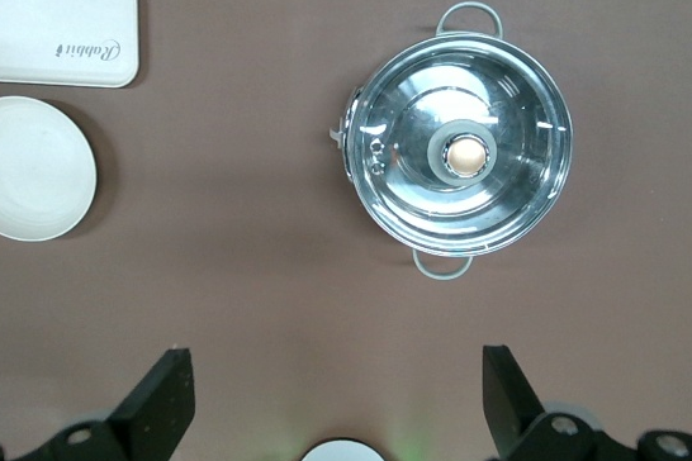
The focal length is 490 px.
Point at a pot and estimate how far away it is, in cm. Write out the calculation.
Position in the image: (453, 139)
Edges: (373, 218), (545, 71)
Apparent span = sqrt((545 - 373)^2 + (218 - 71)^2) = 226 px
Real span ≈ 24.3 cm
Distance from the camera = focal length * real span / apparent span = 490 * 24.3 / 226 = 52.7 cm
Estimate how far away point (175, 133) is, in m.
0.66
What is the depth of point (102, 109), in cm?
66.1
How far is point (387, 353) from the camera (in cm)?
70.9
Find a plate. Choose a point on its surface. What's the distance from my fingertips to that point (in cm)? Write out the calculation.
Where the fingertips would meet: pixel (338, 355), depth ≈ 16.4 cm
Plate: pixel (28, 158), depth ≈ 67.0 cm
Ahead = object depth - fingertip depth = 67.0 - 16.4 = 50.6 cm
Right of the fingertips ≈ -46.1 cm
Down from the fingertips ≈ -8.5 cm
Straight-line distance = sqrt(ahead^2 + right^2 + down^2) = sqrt(50.6^2 + (-46.1)^2 + (-8.5)^2) = 69.0 cm
